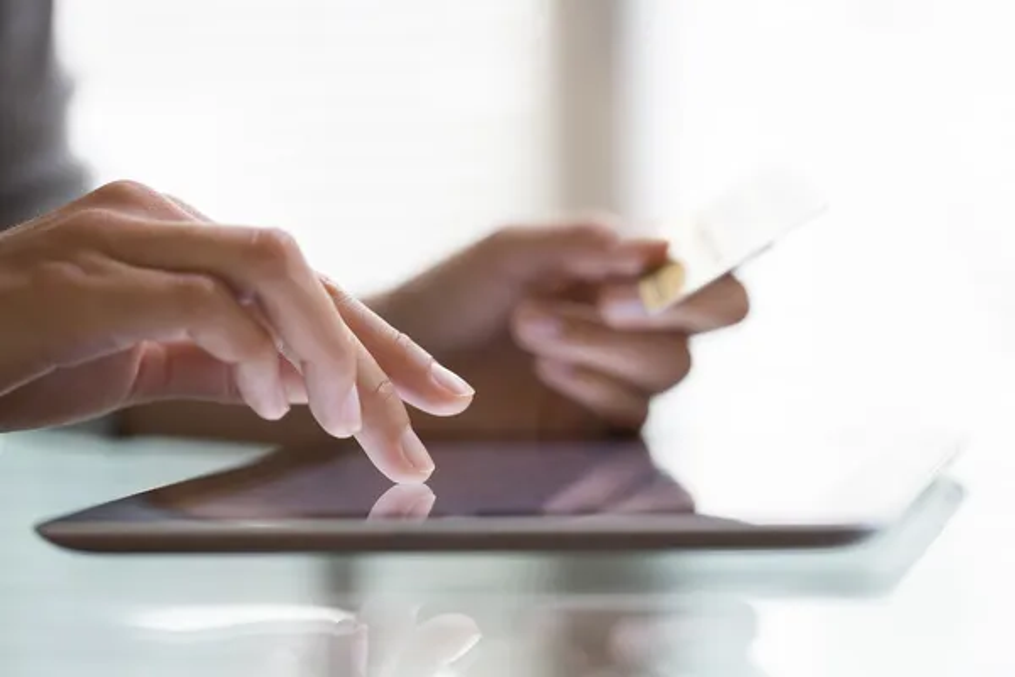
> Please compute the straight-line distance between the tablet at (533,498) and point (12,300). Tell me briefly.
My estimate is 6 inches.
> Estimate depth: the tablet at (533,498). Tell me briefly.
I'd say 20 inches.
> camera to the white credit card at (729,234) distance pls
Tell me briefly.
Close to 24 inches.
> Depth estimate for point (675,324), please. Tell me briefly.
29 inches from the camera.
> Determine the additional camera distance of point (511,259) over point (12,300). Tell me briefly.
My estimate is 10 inches.
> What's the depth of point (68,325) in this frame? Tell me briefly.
20 inches.
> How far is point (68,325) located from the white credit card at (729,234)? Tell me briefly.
roughly 9 inches
